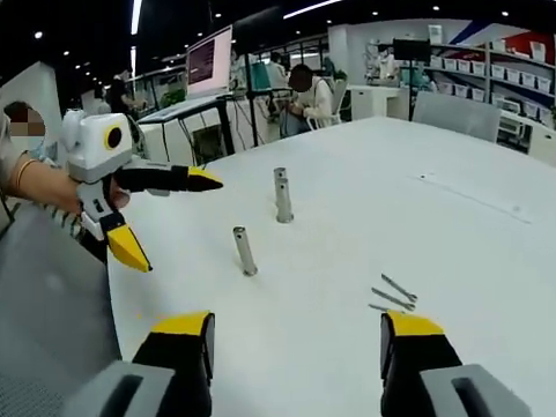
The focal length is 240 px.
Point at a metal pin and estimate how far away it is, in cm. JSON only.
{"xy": [284, 216], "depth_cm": 36.2}
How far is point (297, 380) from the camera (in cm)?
16.2
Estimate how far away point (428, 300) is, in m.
0.210
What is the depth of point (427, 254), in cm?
26.9
